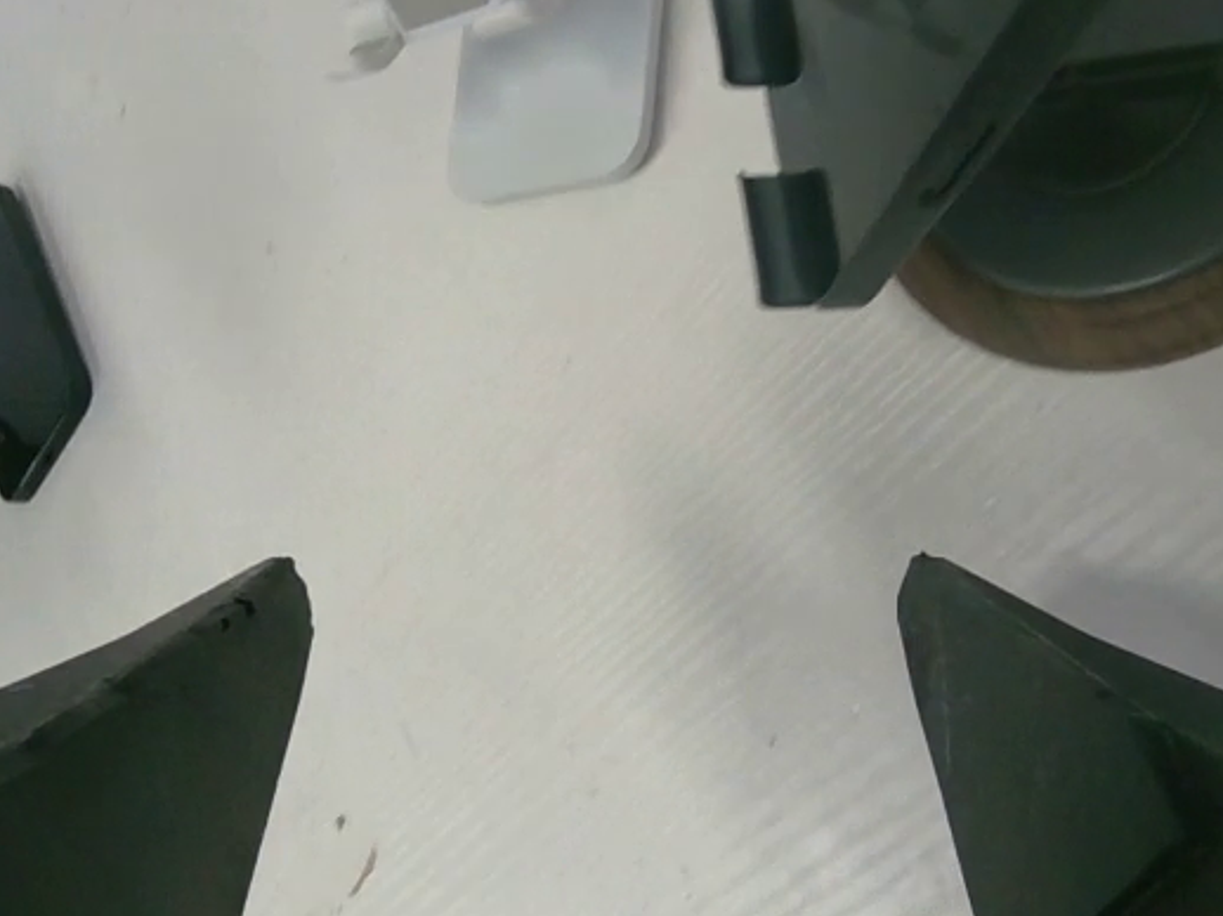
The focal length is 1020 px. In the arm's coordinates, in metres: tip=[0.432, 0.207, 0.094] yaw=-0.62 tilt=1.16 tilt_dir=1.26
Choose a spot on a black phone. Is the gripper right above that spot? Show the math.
Black phone: pixel (12, 336)
Where the gripper would land: (829, 598)
Error right in the picture: about -0.364 m
Error up in the picture: about 0.121 m
Picture right, in the arm's axes = (cos(yaw), sin(yaw)) = (cos(-0.62), sin(-0.62)) = (0.814, -0.581)
Picture up, in the arm's axes = (-sin(yaw), cos(yaw)) = (0.581, 0.814)
Move = error right * picture right + error up * picture up = -0.364 * (0.814, -0.581) + 0.121 * (0.581, 0.814) = (-0.226, 0.310) m
New position = tip + move = (0.432, 0.207) + (-0.226, 0.310) = (0.206, 0.517) m
Length of the move = sqrt((-0.226)^2 + 0.310^2) = 0.384 m
Lined up (within 0.02 m)? 0.384 >= 0.02, so no
